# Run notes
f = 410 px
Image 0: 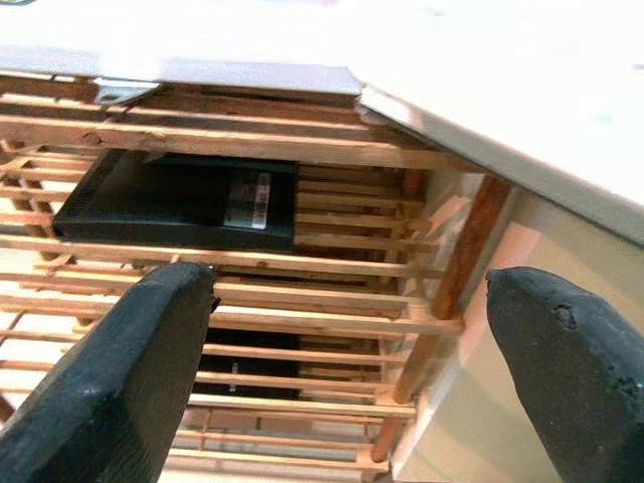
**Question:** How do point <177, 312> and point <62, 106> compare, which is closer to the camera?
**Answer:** point <177, 312>

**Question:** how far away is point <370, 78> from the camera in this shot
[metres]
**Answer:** roughly 0.267 m

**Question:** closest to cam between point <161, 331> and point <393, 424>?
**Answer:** point <161, 331>

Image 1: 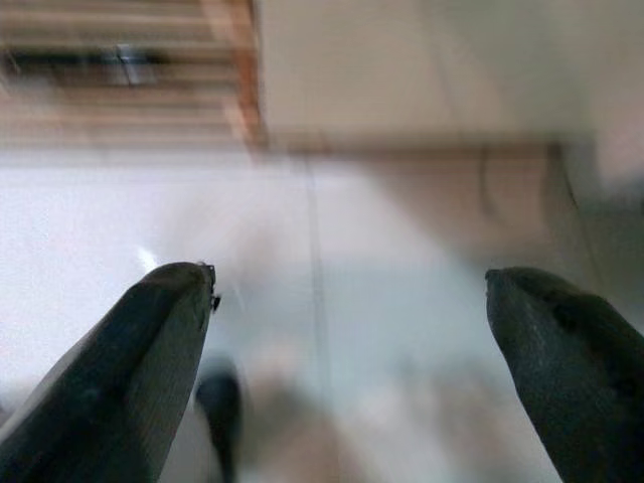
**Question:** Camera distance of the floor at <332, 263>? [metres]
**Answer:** roughly 0.697 m

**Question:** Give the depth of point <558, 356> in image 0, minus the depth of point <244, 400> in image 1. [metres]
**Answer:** -0.525 m

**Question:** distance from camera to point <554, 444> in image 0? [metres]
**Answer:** roughly 0.078 m

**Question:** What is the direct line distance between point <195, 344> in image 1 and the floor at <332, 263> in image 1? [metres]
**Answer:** roughly 0.613 m

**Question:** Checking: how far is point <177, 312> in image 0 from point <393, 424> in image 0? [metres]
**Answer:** roughly 0.642 m

